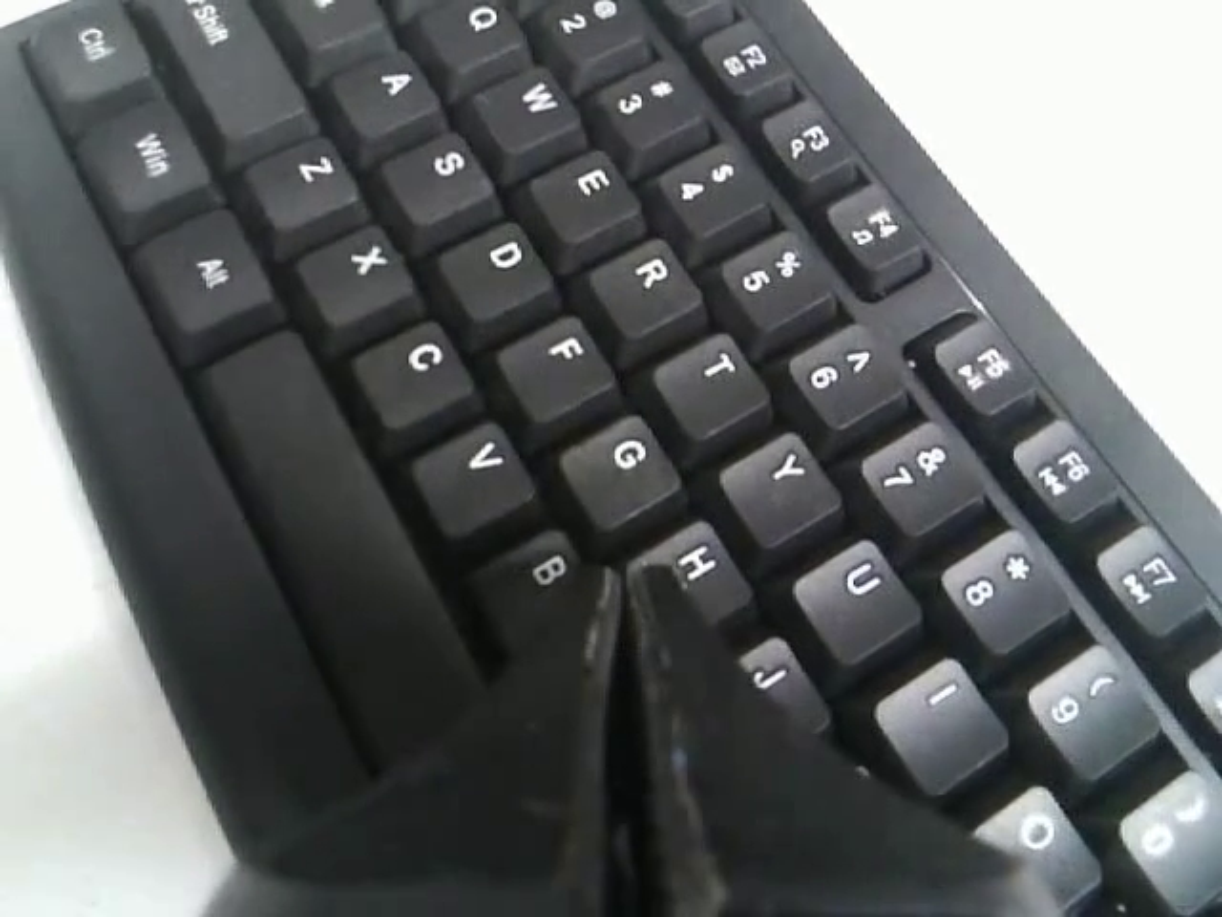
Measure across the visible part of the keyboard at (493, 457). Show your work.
True size ≈ 16.5 cm
Edges: (75, 457), (1173, 457)
Size in the image = 1173 - 75 = 1098 px
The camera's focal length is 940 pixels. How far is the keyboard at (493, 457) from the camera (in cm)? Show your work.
Depth = focal length × true size / size in the image = 940 × 16.5 / 1098 = 14.1 cm
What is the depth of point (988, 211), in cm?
17.9
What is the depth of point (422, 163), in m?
0.152
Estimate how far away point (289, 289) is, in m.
0.146
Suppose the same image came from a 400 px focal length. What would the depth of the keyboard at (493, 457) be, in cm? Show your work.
Depth = focal length × true size / size in the image = 400 × 16.5 / 1098 = 6.0 cm
